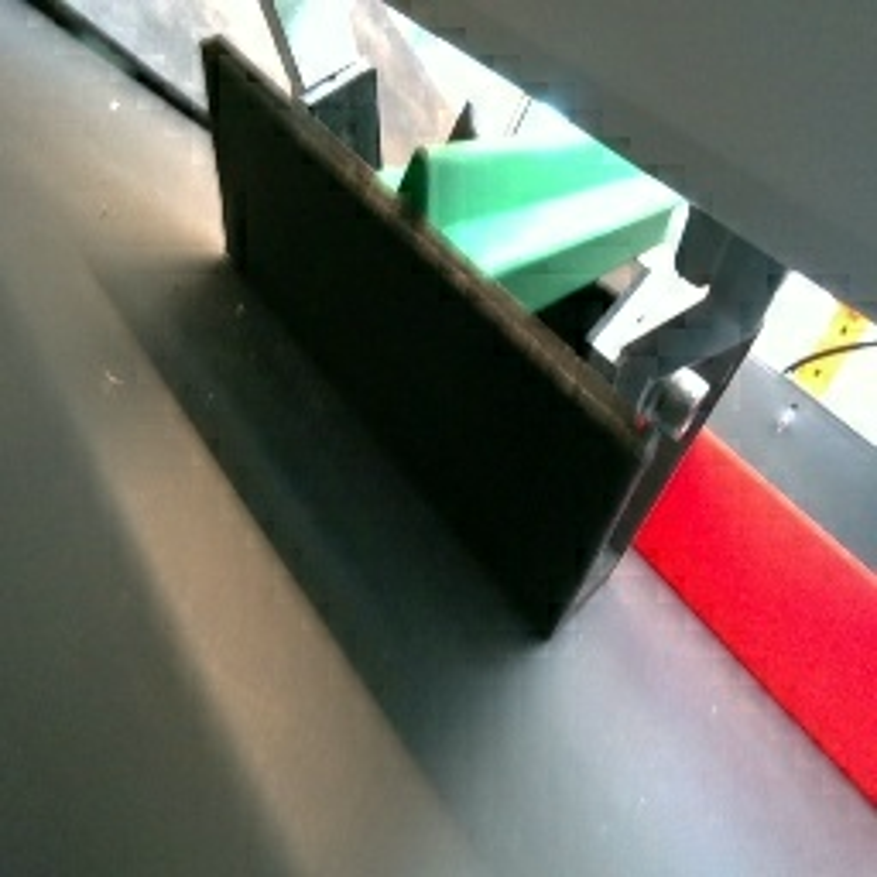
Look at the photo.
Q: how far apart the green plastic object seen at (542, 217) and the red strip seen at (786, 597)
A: about 16.2 cm
